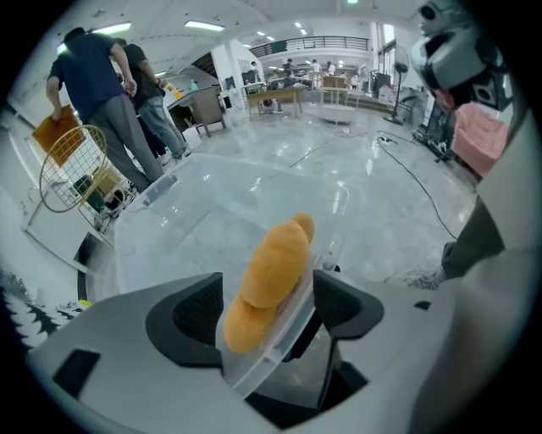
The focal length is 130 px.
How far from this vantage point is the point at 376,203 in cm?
48.6

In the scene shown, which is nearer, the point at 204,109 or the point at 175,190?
the point at 175,190

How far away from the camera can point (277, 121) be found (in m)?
1.62

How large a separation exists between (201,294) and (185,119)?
9.457 ft

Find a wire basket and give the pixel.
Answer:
(72, 165)

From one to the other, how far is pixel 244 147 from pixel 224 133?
0.88 m

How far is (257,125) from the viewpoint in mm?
1611

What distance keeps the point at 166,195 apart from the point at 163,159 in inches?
65.65

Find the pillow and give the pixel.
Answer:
(273, 267)

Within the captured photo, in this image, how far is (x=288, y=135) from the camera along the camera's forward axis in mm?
1190

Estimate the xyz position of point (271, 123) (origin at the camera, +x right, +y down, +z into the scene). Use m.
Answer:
(0.009, -1.265, 1.591)

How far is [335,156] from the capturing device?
80.0 cm

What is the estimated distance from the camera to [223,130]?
1834 mm

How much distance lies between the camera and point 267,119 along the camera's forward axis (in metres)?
1.78

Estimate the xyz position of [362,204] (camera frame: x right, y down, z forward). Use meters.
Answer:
(0.411, -0.036, 0.499)

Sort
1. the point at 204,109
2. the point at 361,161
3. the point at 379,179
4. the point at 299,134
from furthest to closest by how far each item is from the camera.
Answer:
the point at 204,109, the point at 299,134, the point at 361,161, the point at 379,179

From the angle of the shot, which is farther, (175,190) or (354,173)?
(354,173)

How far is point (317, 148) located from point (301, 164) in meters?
0.27

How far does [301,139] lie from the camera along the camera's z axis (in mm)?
1071
